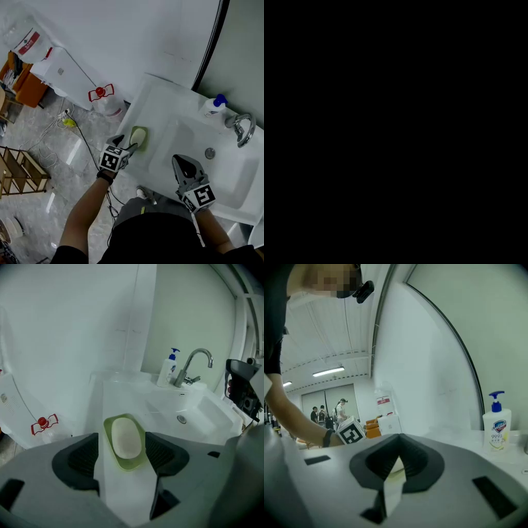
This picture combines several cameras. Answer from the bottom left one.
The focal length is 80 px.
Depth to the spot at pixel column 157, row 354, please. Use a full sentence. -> The distance from the camera to the spot at pixel column 157, row 354 is 21.4 in.
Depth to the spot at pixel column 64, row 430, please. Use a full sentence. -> The distance from the camera to the spot at pixel column 64, row 430 is 16.9 in.
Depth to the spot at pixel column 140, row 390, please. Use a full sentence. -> The distance from the camera to the spot at pixel column 140, row 390 is 14.7 in.
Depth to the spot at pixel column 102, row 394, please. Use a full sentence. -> The distance from the camera to the spot at pixel column 102, row 394 is 11.3 in.
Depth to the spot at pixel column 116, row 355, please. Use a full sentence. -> The distance from the camera to the spot at pixel column 116, row 355 is 13.8 in.
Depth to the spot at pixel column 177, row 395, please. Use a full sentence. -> The distance from the camera to the spot at pixel column 177, row 395 is 17.8 in.
